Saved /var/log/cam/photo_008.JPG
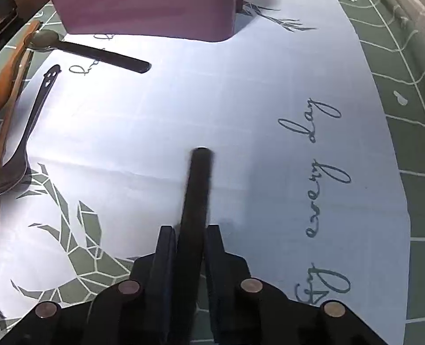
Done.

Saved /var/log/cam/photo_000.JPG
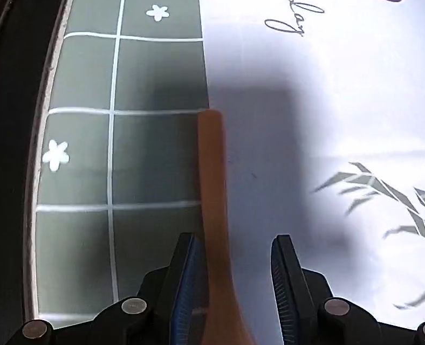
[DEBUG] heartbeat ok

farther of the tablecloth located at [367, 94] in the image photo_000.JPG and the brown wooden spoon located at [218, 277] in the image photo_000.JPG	tablecloth
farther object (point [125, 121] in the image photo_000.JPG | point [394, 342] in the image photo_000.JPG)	point [125, 121] in the image photo_000.JPG
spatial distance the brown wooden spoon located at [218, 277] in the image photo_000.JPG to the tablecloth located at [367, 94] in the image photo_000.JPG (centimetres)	13.4
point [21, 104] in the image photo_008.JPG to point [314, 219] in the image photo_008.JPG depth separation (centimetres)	4.6
